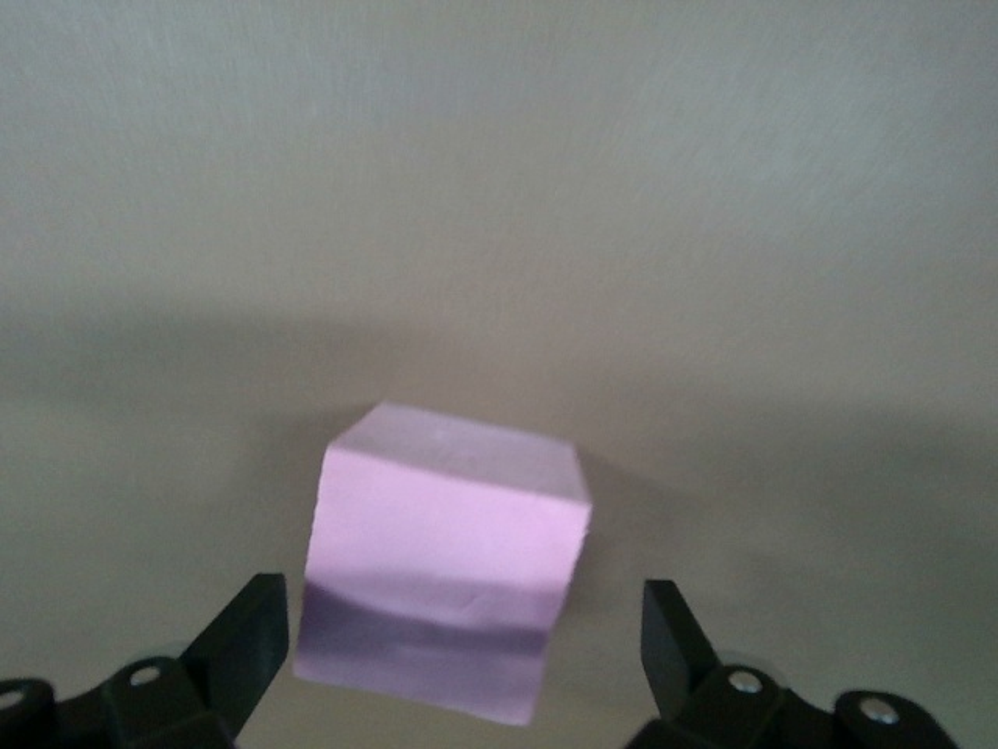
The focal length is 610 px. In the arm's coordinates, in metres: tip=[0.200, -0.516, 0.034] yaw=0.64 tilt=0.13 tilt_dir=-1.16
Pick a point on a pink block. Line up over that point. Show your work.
Pink block: pixel (448, 529)
Spot straight below the gripper: (465, 609)
Error right in the picture: about -0.002 m
Error up in the picture: about 0.031 m
Picture right, in the arm's axes = (cos(yaw), sin(yaw)) = (cos(0.64), sin(0.64)) = (0.802, 0.597)
Picture up, in the arm's axes = (-sin(yaw), cos(yaw)) = (-0.597, 0.802)
Move = error right * picture right + error up * picture up = -0.002 * (0.802, 0.597) + 0.031 * (-0.597, 0.802) = (-0.020, 0.024) m
Target = tip + move = (0.200, -0.516) + (-0.020, 0.024) = (0.180, -0.492) m
Length of the move = sqrt((-0.020)^2 + 0.024^2) = 0.031 m
Lined up before the move (within 0.02 m)? 0.031 >= 0.02, so no
